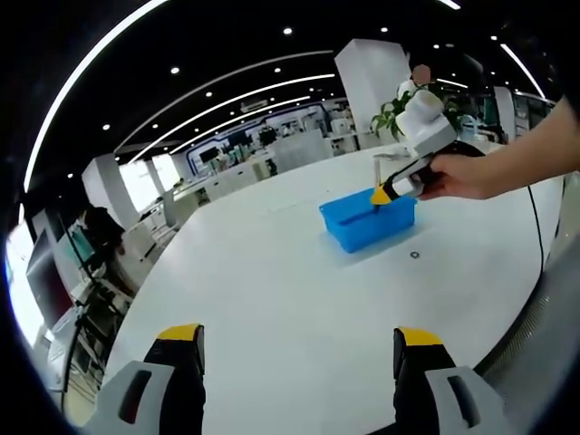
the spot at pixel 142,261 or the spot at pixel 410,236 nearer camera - the spot at pixel 410,236
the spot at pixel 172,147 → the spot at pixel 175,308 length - 6055mm
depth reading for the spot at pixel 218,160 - 4601mm
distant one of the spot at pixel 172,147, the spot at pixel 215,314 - the spot at pixel 172,147
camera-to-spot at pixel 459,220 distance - 293mm
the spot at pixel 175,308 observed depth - 326mm
